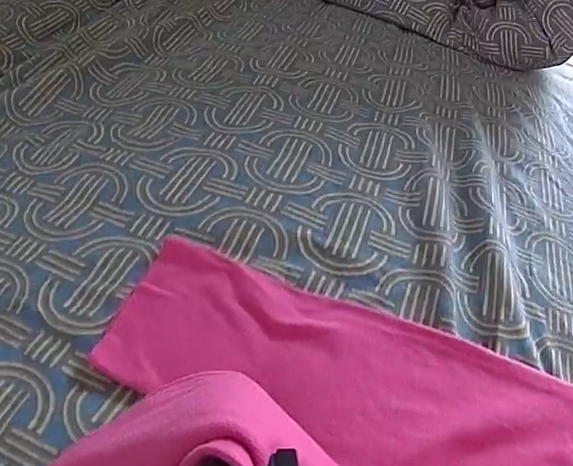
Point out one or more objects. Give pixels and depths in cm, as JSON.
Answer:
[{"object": "patterned bed", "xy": [111, 146], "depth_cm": 41.6}, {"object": "pink pants", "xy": [483, 428], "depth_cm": 26.5}]

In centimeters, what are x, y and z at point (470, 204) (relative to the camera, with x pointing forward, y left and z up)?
(41.8, -15.6, 2.9)

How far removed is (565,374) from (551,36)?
0.52 metres

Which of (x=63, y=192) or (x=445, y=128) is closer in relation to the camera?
(x=63, y=192)

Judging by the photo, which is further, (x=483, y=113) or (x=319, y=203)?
(x=483, y=113)

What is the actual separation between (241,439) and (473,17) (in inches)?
28.57

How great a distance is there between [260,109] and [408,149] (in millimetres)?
141

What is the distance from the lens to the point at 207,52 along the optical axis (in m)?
0.56

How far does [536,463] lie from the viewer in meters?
0.25

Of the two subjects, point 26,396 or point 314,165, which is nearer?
point 26,396

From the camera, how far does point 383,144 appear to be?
464 mm

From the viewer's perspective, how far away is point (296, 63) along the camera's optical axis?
561mm

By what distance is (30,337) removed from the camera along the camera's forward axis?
0.893 ft

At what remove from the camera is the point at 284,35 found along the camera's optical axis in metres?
0.61

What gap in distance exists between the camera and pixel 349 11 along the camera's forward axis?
0.72 metres

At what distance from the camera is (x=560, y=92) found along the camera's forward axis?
0.67 metres

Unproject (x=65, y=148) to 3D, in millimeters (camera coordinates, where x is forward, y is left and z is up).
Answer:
(407, 185, 79)

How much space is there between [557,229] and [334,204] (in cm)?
21.4
